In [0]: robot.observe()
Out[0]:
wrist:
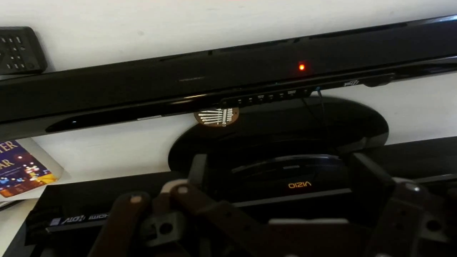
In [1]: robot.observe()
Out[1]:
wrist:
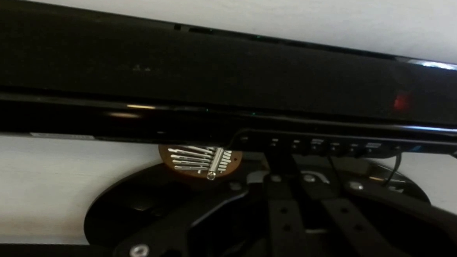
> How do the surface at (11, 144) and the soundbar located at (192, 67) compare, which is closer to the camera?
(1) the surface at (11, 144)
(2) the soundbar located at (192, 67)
(2) the soundbar located at (192, 67)
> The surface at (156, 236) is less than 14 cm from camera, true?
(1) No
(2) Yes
(2) Yes
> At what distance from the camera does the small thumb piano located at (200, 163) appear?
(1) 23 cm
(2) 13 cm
(1) 23 cm
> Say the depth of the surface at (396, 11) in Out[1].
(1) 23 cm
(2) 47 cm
(1) 23 cm
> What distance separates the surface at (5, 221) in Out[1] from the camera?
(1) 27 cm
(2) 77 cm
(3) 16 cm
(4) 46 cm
(1) 27 cm
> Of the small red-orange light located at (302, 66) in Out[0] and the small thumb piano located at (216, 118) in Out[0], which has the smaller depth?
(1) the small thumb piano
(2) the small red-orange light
(2) the small red-orange light
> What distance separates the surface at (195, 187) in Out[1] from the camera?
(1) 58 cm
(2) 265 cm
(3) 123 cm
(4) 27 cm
(4) 27 cm
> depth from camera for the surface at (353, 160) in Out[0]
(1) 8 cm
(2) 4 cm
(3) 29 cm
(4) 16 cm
(4) 16 cm
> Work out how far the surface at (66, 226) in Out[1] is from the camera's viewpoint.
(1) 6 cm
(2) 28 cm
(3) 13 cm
(2) 28 cm
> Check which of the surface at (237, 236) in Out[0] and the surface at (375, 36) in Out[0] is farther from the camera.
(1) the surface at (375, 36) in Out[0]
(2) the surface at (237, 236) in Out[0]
(1) the surface at (375, 36) in Out[0]
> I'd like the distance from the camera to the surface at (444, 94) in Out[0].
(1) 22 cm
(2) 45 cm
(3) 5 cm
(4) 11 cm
(2) 45 cm
